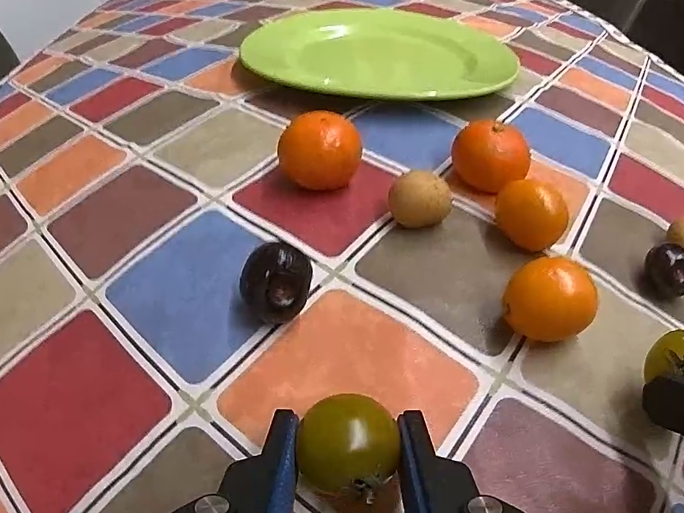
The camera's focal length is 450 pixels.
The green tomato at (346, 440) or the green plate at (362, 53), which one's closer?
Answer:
Going with the green tomato.
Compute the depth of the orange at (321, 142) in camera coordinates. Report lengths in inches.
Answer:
Estimated at 7.5 in.
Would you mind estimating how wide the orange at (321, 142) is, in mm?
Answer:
Looks like 38 mm.
